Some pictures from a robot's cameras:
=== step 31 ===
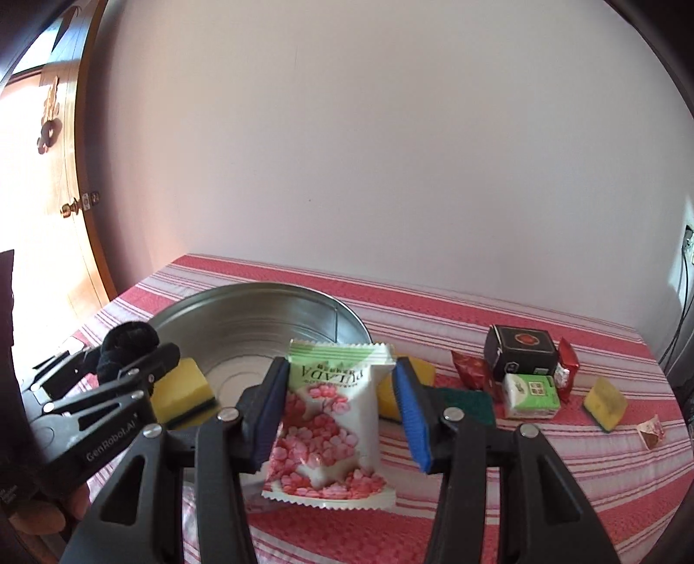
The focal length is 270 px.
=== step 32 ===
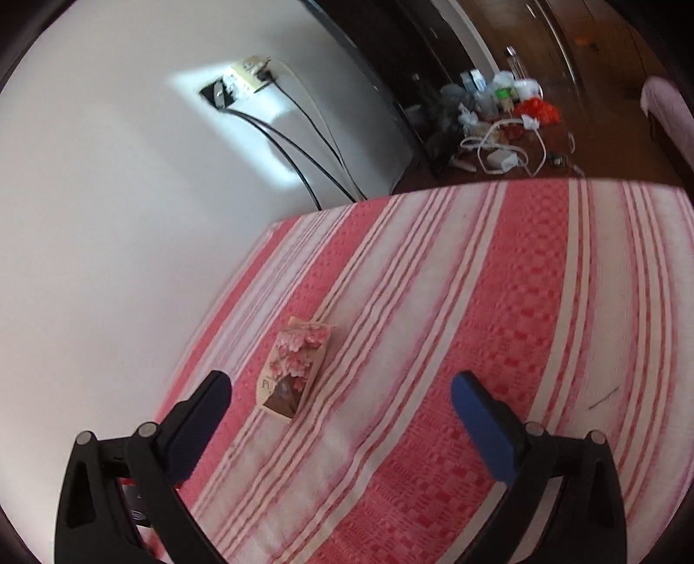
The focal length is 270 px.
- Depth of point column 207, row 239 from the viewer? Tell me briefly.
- Roughly 41.8 cm.
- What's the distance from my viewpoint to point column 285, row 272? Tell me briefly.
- Depth: 31.4 cm.
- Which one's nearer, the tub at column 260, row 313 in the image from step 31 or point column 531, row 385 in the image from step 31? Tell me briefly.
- Point column 531, row 385 in the image from step 31, I think.
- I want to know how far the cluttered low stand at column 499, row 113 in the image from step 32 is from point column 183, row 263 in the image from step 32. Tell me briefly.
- It comes to 99.6 cm.
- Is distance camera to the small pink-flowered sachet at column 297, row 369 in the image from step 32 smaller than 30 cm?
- Yes.
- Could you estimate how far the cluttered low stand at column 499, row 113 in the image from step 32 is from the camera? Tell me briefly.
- Its depth is about 60.7 cm.
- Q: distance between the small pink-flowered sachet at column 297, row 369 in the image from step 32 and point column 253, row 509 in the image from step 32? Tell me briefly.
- approx 11.5 cm
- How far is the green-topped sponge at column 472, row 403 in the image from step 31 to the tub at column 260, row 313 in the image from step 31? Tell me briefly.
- I get 27.9 cm.
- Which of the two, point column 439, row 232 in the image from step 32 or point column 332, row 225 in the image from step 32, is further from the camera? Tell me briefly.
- It would be point column 332, row 225 in the image from step 32.
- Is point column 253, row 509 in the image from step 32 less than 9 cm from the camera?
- No.
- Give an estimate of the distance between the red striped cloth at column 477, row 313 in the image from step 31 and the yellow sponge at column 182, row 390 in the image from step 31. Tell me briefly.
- Straight line: 43.1 cm.
